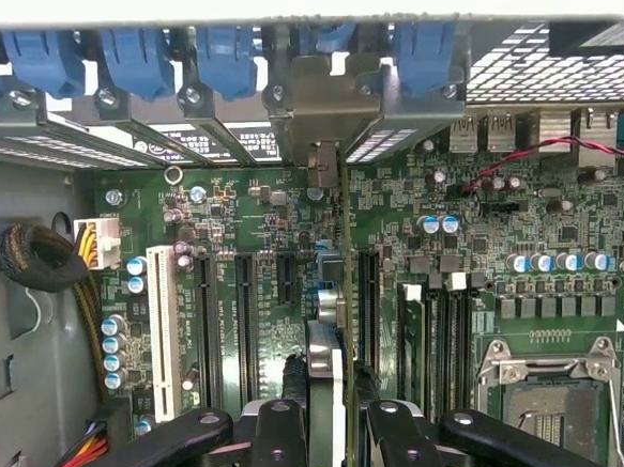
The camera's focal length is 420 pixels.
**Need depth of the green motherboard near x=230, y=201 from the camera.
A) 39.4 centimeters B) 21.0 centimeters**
B

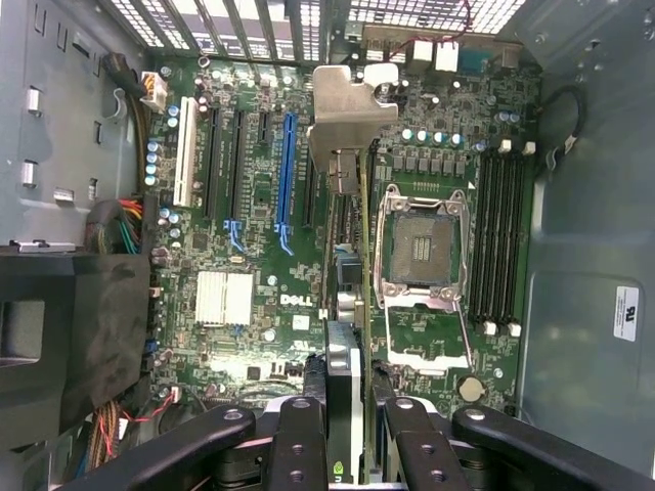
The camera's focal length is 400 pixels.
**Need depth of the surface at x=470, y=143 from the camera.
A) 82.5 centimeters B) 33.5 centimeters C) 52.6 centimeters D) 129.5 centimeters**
B

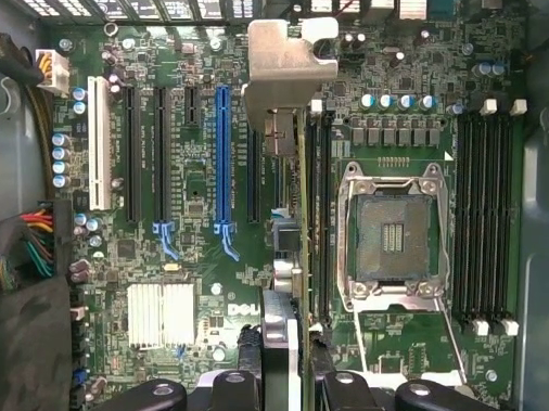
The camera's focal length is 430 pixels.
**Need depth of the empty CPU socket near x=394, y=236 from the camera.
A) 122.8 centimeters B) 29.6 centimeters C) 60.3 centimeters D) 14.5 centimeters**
B

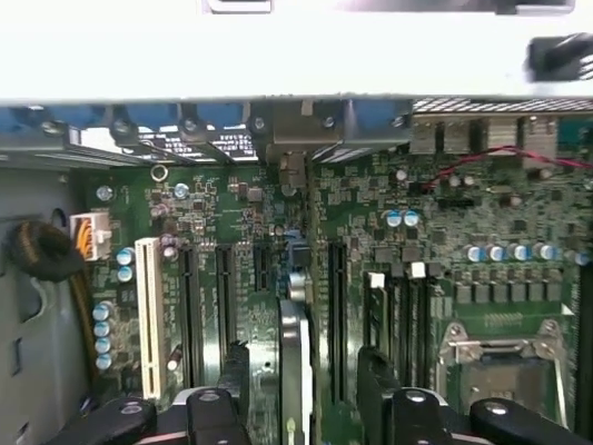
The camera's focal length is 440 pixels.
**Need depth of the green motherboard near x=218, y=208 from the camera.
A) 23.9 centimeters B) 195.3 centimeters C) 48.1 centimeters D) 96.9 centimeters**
A

